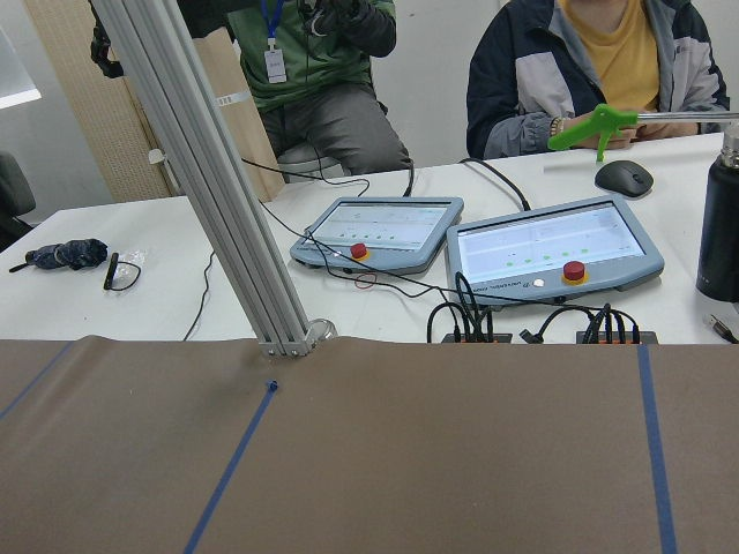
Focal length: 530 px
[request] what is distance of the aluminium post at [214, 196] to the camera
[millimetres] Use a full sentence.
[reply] From where the picture was taken, the aluminium post at [214, 196] is about 541 millimetres away.
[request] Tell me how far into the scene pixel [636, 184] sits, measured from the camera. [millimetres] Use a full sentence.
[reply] Measured from the camera, pixel [636, 184] is 943 millimetres away.
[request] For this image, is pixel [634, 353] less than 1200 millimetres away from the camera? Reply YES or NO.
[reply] YES.
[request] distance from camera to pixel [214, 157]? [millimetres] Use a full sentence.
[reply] Looking through the camera, pixel [214, 157] is about 513 millimetres away.
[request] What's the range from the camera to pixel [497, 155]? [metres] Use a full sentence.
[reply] The depth of pixel [497, 155] is 1.269 metres.
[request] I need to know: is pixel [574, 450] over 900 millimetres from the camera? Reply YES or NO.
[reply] NO.
